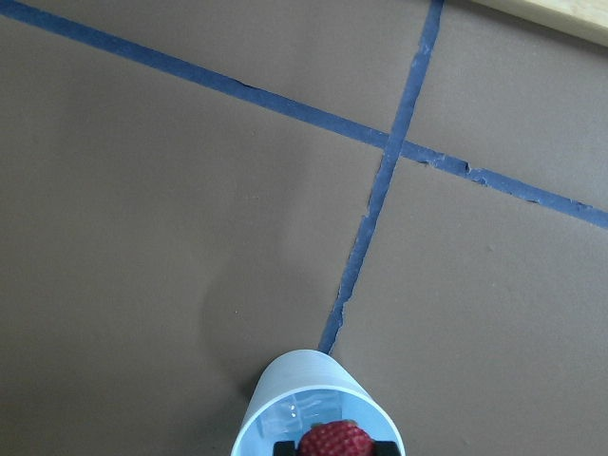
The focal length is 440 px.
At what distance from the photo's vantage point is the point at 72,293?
0.846ft

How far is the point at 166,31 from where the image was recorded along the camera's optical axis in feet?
0.835

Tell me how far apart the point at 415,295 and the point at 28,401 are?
241mm

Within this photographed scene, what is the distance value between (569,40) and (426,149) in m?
0.116

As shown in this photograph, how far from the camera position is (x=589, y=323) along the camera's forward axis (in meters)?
0.289

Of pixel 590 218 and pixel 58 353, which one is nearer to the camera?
pixel 58 353

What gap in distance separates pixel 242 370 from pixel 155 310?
2.51 inches

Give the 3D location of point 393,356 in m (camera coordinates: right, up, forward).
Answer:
(0.056, -0.079, 0.278)

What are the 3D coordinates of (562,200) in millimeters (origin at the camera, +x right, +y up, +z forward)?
(166, 19, 283)

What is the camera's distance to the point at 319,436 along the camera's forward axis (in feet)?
0.537

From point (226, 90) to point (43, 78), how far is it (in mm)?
103

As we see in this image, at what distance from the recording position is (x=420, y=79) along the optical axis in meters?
0.270

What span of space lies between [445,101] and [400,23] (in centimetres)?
5.4

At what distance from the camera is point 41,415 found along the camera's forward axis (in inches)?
10.23

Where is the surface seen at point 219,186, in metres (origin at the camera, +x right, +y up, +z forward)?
(-0.050, 0.026, 0.262)

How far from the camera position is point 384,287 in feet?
0.902

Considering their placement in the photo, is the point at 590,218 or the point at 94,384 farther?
the point at 590,218

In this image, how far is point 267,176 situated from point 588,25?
0.213 metres

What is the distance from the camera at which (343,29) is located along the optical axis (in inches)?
10.39

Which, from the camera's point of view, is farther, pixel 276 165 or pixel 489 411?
pixel 489 411

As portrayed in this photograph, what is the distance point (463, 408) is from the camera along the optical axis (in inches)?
11.18
